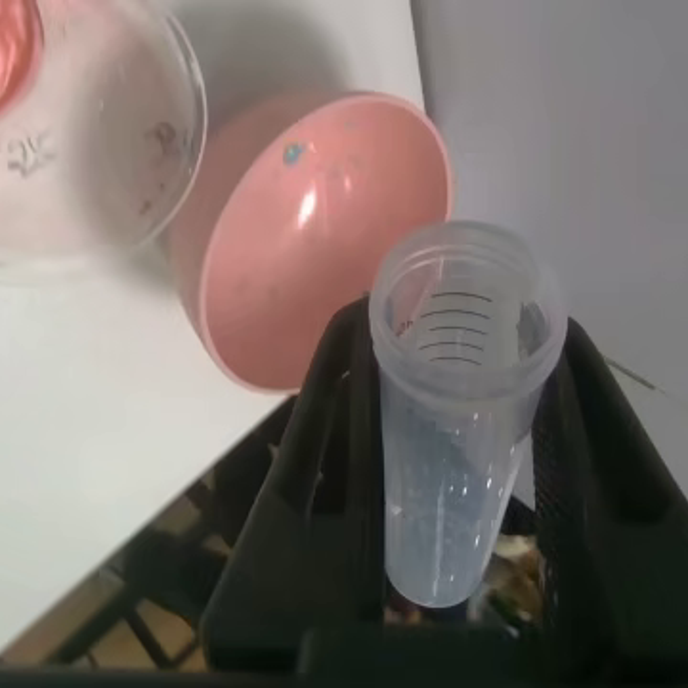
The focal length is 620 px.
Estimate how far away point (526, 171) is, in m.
0.361
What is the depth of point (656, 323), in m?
0.368
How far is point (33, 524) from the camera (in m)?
0.332
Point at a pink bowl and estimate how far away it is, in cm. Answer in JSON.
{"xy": [325, 172], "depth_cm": 32.7}
